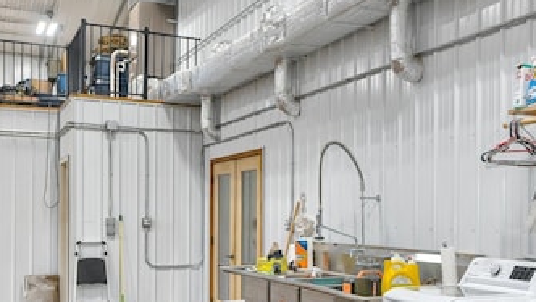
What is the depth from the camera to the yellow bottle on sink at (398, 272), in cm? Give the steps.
Edge pixels: (412, 258), (382, 294)
Physical span parallel to the image plane ≈ 27.9 cm
Span in pixels = sqrt((412 - 382)^2 + (294 - 258)^2) = 47 px
Focal length ≈ 700 px
Distance = focal length * physical span / span in pixels = 700 * 27.9 / 47 = 415.5 cm
